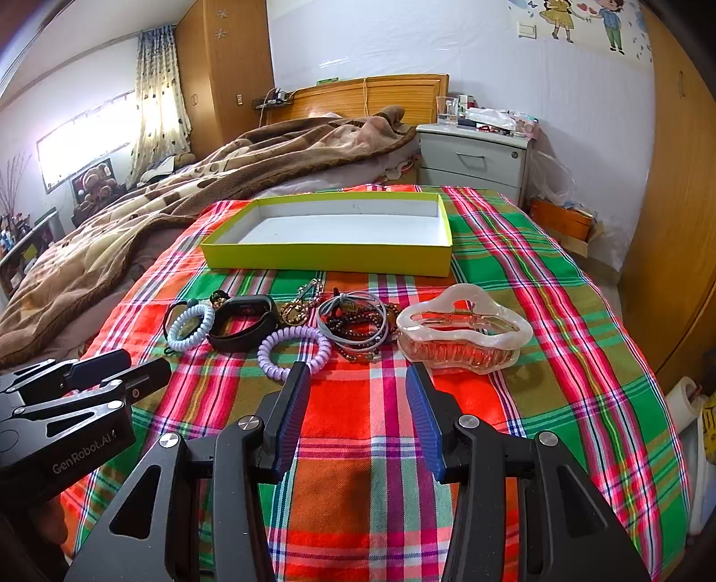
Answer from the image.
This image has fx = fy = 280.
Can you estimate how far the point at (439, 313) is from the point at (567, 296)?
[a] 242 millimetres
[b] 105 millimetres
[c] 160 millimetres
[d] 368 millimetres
c
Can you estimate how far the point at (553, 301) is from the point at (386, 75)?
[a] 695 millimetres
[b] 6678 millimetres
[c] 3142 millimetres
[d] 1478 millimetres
d
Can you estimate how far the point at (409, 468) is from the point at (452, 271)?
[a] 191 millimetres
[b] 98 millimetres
a
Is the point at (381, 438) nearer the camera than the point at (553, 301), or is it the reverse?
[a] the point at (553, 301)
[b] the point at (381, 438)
b
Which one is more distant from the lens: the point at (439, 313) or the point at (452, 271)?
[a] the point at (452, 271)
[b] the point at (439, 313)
a
